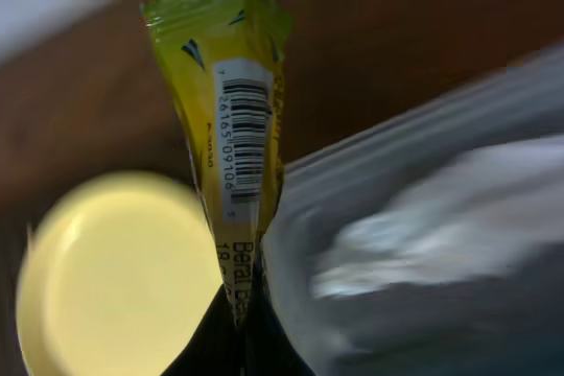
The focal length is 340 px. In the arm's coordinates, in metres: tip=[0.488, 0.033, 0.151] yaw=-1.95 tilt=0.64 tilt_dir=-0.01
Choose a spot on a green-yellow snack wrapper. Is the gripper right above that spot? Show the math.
Green-yellow snack wrapper: at (230, 124)
Spot straight below the gripper: (291, 270)
Gap right in the picture ≈ 0.004 m
Gap up in the picture ≈ 0.047 m
Picture right, in the arm's axes = (cos(yaw), sin(yaw)) = (cos(-1.95), sin(-1.95)) = (-0.370, -0.929)
Picture up, in the arm's axes = (-sin(yaw), cos(yaw)) = (0.929, -0.370)
Move = gap right * picture right + gap up * picture up = 0.004 * (-0.370, -0.929) + 0.047 * (0.929, -0.370) = (0.042, -0.021) m
Target = tip + move = (0.488, 0.033) + (0.042, -0.021) = (0.530, 0.012) m
Distance to move = sqrt(0.042^2 + (-0.021)^2) = 0.047 m
Lined up (within 0.02 m)? 0.047 >= 0.02, so no
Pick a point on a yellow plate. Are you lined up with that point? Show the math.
Yellow plate: at (114, 282)
Spot straight below the gripper: (291, 270)
Gap right in the picture ≈ -0.141 m
Gap up in the picture ≈ -0.014 m
Picture right, in the arm's axes = (cos(yaw), sin(yaw)) = (cos(-1.95), sin(-1.95)) = (-0.370, -0.929)
Picture up, in the arm's axes = (-sin(yaw), cos(yaw)) = (0.929, -0.370)
Move = gap right * picture right + gap up * picture up = -0.141 * (-0.370, -0.929) + (-0.014) * (0.929, -0.370) = (0.039, 0.136) m
Target = tip + move = (0.488, 0.033) + (0.039, 0.136) = (0.527, 0.169) m
Distance to move = sqrt(0.039^2 + 0.136^2) = 0.141 m
Lined up (within 0.02 m)? 0.141 >= 0.02, so no
